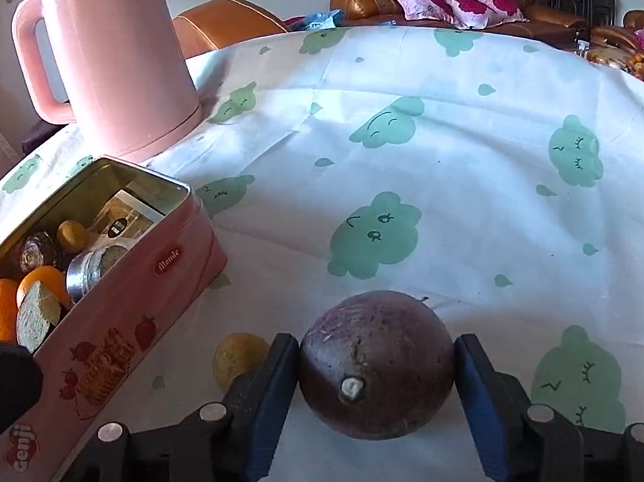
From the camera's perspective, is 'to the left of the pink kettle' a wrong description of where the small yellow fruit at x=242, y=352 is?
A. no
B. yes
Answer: B.
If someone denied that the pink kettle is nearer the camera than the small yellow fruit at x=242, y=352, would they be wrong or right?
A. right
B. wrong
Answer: A.
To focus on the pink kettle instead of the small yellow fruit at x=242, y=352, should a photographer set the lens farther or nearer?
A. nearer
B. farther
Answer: B.
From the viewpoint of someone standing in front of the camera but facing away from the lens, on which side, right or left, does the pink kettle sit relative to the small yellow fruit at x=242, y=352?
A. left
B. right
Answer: A.
